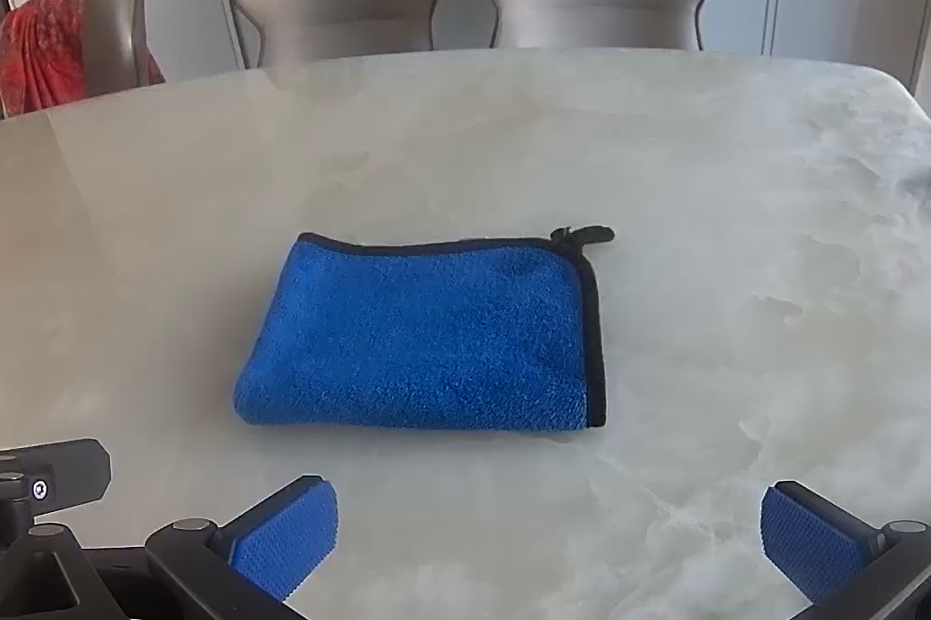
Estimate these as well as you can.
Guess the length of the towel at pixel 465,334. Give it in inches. 7.3 inches.
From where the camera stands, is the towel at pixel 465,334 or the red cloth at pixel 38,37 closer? The towel.
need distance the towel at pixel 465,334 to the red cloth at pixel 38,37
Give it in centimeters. 128.5 centimeters.
